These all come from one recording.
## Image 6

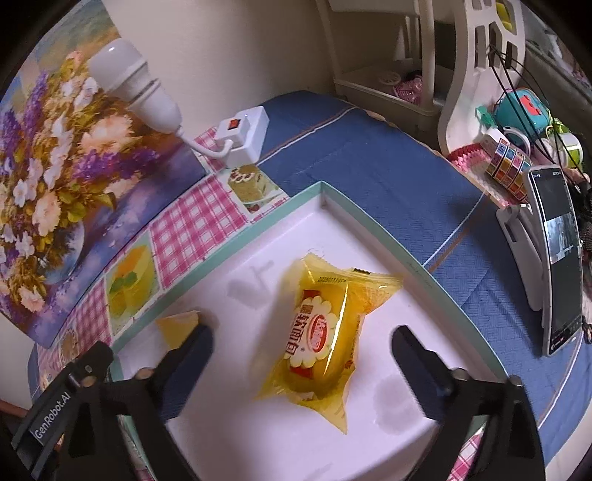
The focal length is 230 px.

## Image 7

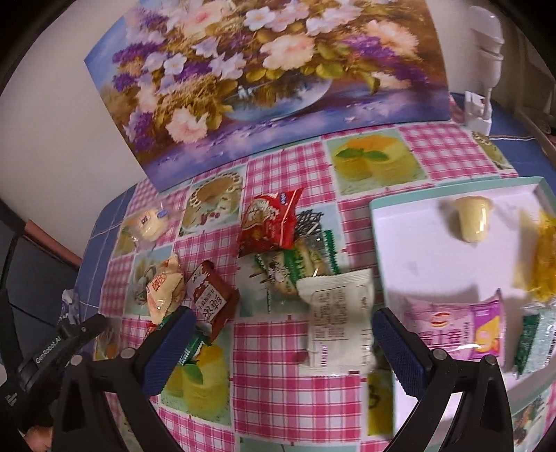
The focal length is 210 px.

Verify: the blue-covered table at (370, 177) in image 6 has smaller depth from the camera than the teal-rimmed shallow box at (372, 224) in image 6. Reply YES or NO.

NO.

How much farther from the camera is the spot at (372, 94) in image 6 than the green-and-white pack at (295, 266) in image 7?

106 millimeters.

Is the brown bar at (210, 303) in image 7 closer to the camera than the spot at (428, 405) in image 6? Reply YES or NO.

NO.

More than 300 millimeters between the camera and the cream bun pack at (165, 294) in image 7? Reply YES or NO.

NO.

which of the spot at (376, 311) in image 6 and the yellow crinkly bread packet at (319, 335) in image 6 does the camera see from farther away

The spot at (376, 311) in image 6.

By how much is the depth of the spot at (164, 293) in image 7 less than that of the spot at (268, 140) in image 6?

99 millimeters.

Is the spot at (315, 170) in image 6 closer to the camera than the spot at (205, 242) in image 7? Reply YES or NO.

YES.

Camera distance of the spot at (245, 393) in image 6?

Approximately 156 millimeters.

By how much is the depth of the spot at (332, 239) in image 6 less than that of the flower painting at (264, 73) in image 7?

36 millimeters.

